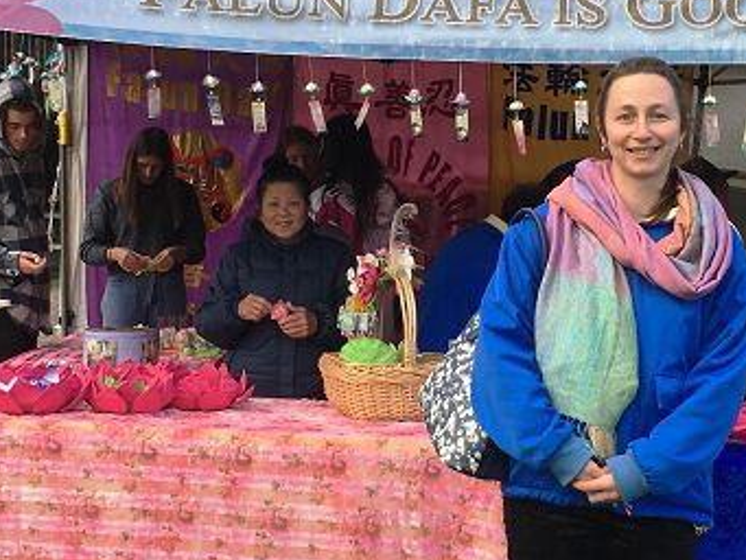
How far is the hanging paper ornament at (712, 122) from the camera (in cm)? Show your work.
Endpoints: (709, 90), (711, 147)
Physical span ≈ 15.6 cm
Apparent span = √((711 - 709)² + (147 - 90)²) = 57 px
Focal length ≈ 1130 px
Distance = focal length · physical span / apparent span = 1130 · 15.6 / 57 = 309.3 cm
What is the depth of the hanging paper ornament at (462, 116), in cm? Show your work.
Endpoints: (461, 90), (460, 141)
Physical span ≈ 14.7 cm
Apparent span = √((461 - 460)² + (141 - 90)²) = 51 px
Distance = focal length · physical span / apparent span = 1130 · 14.7 / 51 = 325.7 cm
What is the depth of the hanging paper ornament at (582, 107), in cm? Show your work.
Endpoints: (579, 78), (582, 138)
Physical span ≈ 16.7 cm
Apparent span = √((582 - 579)² + (138 - 78)²) = 60 px
Distance = focal length · physical span / apparent span = 1130 · 16.7 / 60 = 314.5 cm
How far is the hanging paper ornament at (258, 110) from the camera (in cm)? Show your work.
Endpoints: (256, 77), (260, 134)
Physical span ≈ 17.3 cm
Apparent span = √((260 - 256)² + (134 - 77)²) = 57 px
Distance = focal length · physical span / apparent span = 1130 · 17.3 / 57 = 343.0 cm
